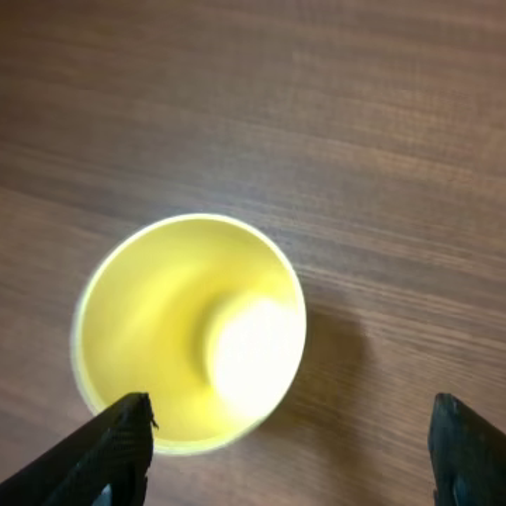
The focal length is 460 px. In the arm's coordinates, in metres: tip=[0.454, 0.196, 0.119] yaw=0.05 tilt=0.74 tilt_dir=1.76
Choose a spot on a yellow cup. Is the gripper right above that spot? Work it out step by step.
Yellow cup: pixel (187, 335)
Spot straight below the gripper: (322, 397)
Offset right in the picture: about -0.064 m
Offset up in the picture: about 0.027 m
Picture right, in the arm's axes = (cos(yaw), sin(yaw)) = (cos(0.05), sin(0.05)) = (0.999, 0.050)
Picture up, in the arm's axes = (-sin(yaw), cos(yaw)) = (-0.050, 0.999)
Move = offset right * picture right + offset up * picture up = -0.064 * (0.999, 0.050) + 0.027 * (-0.050, 0.999) = (-0.065, 0.024) m
New position = tip + move = (0.454, 0.196) + (-0.065, 0.024) = (0.389, 0.220) m
Length of the move = sqrt((-0.065)^2 + 0.024^2) = 0.069 m
Lined up (within 0.02 m)? 0.069 >= 0.02, so no
